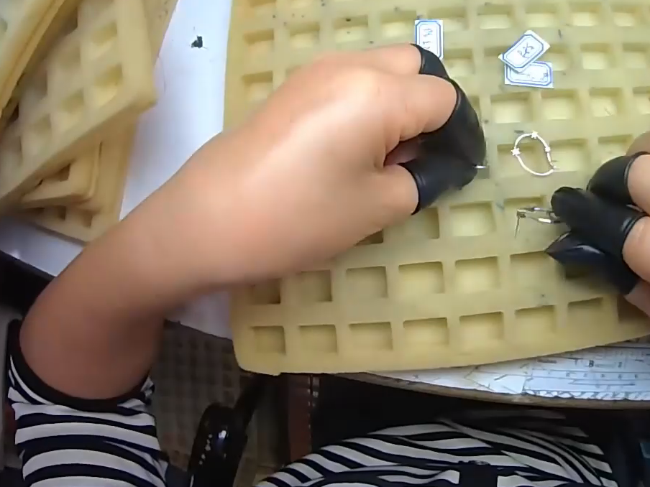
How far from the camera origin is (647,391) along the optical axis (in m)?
0.178

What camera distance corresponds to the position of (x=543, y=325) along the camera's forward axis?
180 mm

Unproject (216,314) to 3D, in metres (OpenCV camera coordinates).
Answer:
(-0.060, 0.039, 0.235)

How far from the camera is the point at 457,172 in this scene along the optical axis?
0.564ft

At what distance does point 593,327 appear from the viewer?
0.565 ft

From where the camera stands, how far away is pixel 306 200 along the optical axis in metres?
0.128

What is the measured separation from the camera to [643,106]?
17.4cm

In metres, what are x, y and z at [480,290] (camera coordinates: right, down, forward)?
(0.068, 0.022, 0.188)

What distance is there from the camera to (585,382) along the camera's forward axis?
0.615 ft

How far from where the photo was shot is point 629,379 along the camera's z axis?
0.181m

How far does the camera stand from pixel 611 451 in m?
0.438
